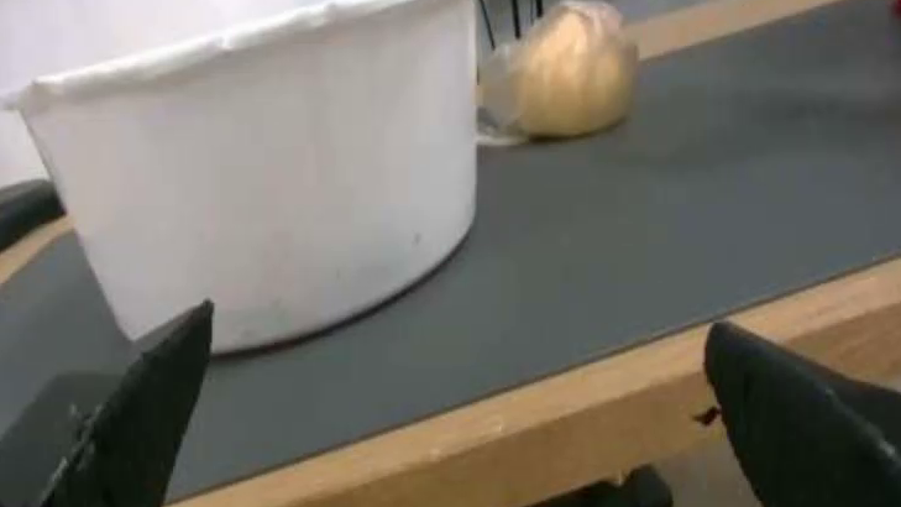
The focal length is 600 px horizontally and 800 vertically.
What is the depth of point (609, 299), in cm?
23.7
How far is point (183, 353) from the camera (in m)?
0.12
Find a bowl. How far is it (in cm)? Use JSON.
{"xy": [273, 171], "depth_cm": 23.0}
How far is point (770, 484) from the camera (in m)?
0.10
